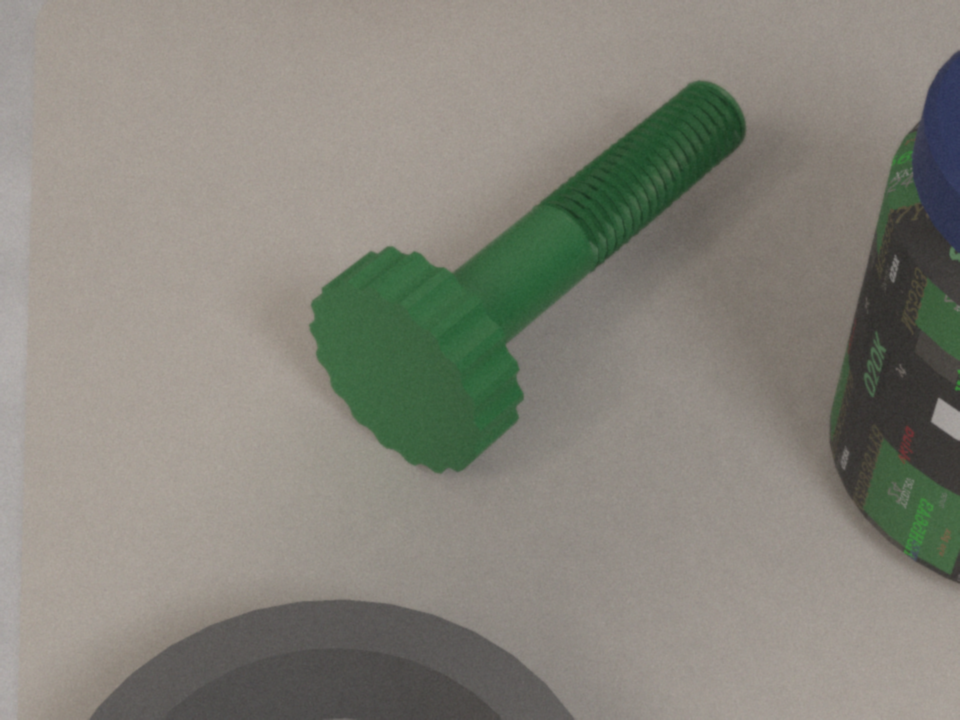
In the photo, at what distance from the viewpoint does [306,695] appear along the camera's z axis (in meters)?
0.35

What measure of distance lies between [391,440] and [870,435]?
10.1 centimetres

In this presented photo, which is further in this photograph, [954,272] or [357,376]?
[357,376]

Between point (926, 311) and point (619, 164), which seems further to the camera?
point (619, 164)

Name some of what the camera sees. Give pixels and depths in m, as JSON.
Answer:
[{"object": "bolt", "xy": [446, 332], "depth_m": 0.371}]

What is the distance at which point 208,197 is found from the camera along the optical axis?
0.46 meters

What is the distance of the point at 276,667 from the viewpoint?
345 mm

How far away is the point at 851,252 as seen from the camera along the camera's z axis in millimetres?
454

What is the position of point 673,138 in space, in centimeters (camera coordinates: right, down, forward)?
(4.5, -5.1, 43.3)

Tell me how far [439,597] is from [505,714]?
50 mm

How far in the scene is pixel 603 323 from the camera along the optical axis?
435 mm

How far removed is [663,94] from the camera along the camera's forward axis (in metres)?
0.49

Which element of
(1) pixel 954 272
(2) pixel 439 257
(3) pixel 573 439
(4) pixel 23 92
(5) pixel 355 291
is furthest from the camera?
(4) pixel 23 92

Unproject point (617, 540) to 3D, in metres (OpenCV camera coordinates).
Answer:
(0.029, 0.038, 0.392)

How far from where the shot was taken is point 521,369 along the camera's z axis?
0.42 meters

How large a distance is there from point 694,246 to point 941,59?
4.10 inches

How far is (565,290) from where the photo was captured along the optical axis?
1.347 feet

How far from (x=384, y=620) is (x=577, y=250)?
0.335 feet
